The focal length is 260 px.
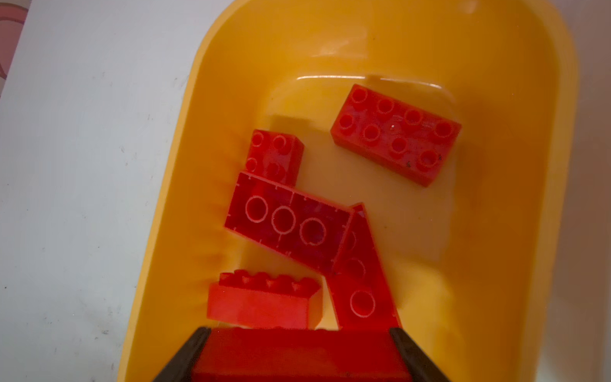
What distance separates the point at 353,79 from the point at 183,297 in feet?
0.560

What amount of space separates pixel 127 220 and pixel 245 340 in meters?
0.205

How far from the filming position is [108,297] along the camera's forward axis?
21.9cm

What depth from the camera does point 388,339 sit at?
0.082 meters

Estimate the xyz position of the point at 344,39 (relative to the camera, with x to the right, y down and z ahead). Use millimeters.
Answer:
(22, -83, 154)

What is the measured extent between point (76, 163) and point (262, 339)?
0.947ft

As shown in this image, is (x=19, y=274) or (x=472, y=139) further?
(x=19, y=274)

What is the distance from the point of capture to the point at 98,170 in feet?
0.796

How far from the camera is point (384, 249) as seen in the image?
16.0cm

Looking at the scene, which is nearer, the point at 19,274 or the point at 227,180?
the point at 227,180

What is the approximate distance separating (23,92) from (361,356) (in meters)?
0.444

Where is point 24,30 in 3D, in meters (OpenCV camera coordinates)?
(-0.353, -0.189, 0.312)

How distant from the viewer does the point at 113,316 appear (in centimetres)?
21.5

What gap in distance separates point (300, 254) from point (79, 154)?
10.45 inches

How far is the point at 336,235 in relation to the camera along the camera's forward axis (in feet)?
0.416

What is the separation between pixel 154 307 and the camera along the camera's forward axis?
137 mm

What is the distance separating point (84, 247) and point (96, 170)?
69 millimetres

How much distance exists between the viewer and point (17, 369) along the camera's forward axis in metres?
0.240

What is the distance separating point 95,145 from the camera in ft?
0.813

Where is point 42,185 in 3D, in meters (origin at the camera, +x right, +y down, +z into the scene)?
(-0.280, -0.005, 0.264)

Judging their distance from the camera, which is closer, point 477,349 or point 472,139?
point 477,349

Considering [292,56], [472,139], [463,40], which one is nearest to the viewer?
[463,40]

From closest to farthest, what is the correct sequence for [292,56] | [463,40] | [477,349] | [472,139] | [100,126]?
[477,349] < [463,40] < [472,139] < [292,56] < [100,126]
